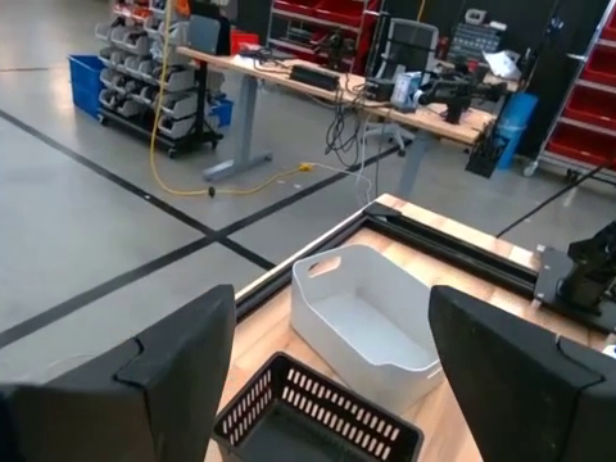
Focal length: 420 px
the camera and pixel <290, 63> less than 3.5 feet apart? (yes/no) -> no
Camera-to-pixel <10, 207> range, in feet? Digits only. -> 6.8
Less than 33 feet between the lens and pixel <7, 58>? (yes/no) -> yes
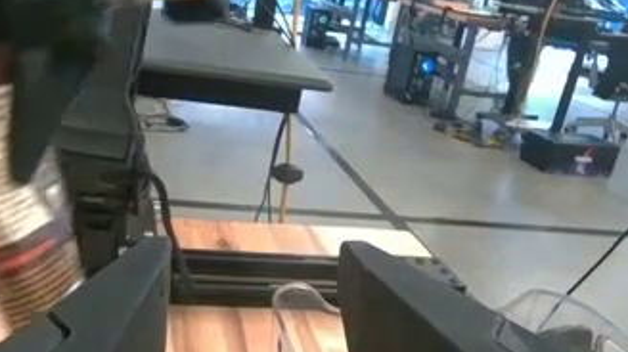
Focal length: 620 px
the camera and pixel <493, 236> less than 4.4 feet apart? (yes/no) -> no
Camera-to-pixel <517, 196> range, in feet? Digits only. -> 12.3
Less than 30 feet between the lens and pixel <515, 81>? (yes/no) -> yes
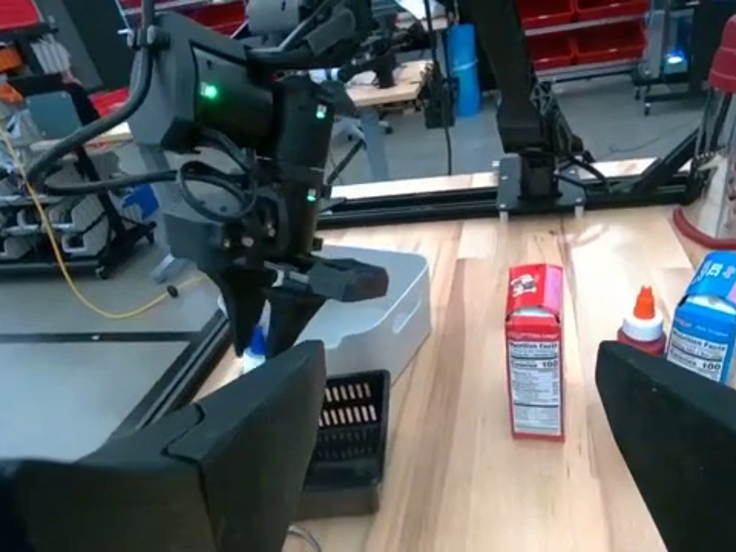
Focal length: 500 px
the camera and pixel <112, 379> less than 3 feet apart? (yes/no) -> no
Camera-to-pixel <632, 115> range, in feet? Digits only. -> 11.3
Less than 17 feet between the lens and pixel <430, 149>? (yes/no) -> yes
